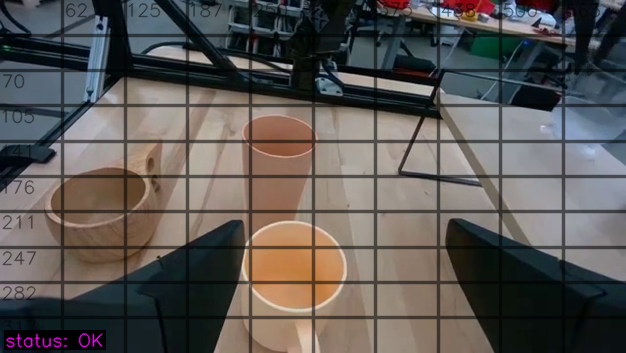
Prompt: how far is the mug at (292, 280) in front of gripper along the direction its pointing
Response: roughly 0.169 m

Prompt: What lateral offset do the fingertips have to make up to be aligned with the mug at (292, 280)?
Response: 0.033 m left

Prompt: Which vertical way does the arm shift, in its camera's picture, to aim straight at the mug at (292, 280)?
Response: down

